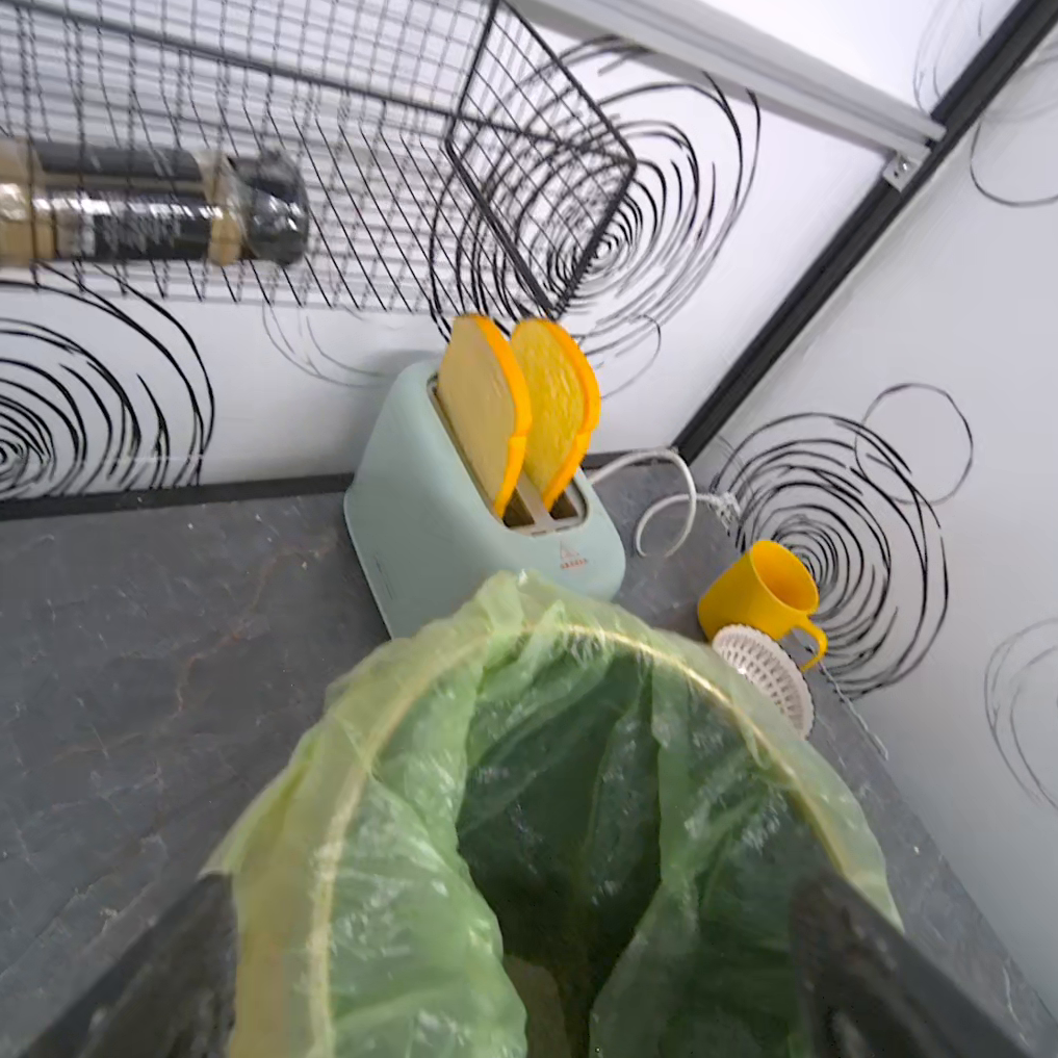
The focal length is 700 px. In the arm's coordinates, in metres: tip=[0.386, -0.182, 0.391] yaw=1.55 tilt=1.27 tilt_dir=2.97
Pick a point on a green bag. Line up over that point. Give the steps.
Green bag: at (551, 818)
Spot straight below the gripper: (301, 1045)
Error right in the image ≈ 0.139 m
Error up in the image ≈ 0.118 m
Image right, in the arm's axes = (cos(yaw), sin(yaw)) = (cos(1.55), sin(1.55)) = (0.021, 1.000)
Image up, in the arm's axes = (-sin(yaw), cos(yaw)) = (-1.000, 0.021)
Move = error right × image right + error up × image up = 0.139 × (0.021, 1.000) + 0.118 × (-1.000, 0.021) = (-0.115, 0.141) m
Goal = tip + move = (0.386, -0.182) + (-0.115, 0.141) = (0.271, -0.041) m
Distance to move = √((-0.115)² + 0.141²) = 0.182 m
Lined up to begin with (within 0.02 m)? 0.182 ≥ 0.02, so no
